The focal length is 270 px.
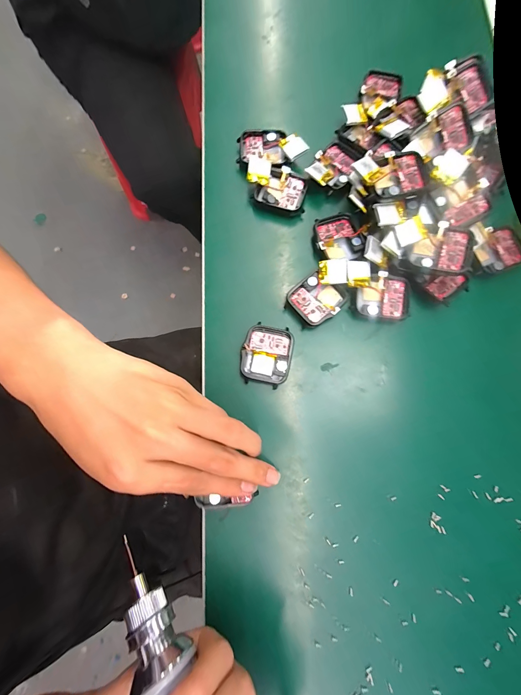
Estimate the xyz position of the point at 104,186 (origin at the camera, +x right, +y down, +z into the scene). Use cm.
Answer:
(-60.4, -62.4, 106.2)

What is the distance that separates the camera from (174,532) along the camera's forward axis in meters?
0.32

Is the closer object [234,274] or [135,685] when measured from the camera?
[135,685]

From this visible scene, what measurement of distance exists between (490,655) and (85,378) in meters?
0.32

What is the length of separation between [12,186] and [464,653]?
1.52m

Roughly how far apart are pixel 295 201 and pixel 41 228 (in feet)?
3.91

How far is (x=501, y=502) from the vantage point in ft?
0.66

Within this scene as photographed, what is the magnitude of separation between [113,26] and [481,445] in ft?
2.50

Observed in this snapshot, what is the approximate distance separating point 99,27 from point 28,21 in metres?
0.15

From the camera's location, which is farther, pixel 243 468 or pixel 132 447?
pixel 243 468

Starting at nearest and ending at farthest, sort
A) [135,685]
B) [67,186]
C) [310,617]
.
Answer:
[135,685]
[310,617]
[67,186]

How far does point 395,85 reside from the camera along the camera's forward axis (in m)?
0.26

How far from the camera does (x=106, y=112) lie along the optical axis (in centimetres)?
53.2

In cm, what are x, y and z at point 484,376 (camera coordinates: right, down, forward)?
(18.7, 2.4, 22.9)

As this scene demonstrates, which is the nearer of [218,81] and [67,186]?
[218,81]

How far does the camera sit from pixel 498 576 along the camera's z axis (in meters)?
0.19

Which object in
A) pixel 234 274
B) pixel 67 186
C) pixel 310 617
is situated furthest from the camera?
pixel 67 186

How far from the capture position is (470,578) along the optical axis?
194 millimetres

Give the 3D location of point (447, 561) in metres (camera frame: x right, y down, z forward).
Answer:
(0.133, 0.152, 0.194)

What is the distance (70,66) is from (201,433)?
75.0 centimetres

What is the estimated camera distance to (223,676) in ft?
0.44

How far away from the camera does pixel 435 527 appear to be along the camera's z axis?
0.650 ft

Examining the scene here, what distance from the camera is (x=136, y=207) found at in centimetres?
99.4
